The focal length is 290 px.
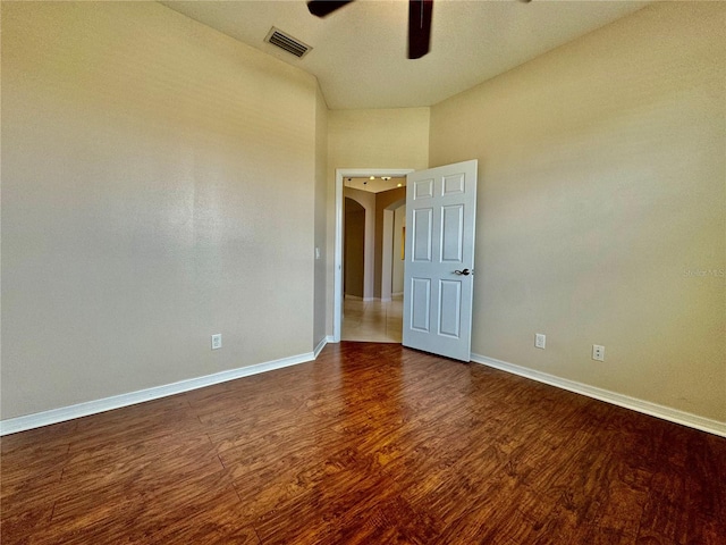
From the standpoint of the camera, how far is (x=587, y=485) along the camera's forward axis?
137 centimetres

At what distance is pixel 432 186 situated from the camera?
3219mm

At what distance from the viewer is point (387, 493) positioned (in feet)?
4.28

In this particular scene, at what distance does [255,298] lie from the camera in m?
2.62

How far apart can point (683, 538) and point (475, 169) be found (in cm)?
268

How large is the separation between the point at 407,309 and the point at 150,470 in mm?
2627

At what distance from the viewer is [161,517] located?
117 cm

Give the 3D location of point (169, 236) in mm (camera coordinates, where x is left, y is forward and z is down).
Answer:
(1420, 2150, -262)

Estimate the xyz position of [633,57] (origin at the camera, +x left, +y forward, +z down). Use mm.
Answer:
(-1909, 2066, -1517)

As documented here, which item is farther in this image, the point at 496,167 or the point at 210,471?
the point at 496,167

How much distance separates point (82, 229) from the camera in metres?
1.84

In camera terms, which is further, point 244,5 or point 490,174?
point 490,174

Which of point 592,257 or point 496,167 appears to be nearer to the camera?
point 592,257

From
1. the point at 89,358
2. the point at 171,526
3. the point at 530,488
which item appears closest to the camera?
the point at 171,526

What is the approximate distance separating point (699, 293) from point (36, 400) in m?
4.14

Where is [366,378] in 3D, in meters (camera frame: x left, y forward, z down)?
(-0.03, 2.55, 0.93)

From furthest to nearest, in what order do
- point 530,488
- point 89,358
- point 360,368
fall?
point 360,368 → point 89,358 → point 530,488

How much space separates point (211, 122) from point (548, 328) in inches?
128

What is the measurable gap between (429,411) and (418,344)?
1.37 metres

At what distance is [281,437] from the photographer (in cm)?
170

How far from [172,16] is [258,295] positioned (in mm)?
2149

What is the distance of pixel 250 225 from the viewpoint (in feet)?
8.35

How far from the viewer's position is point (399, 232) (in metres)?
7.93
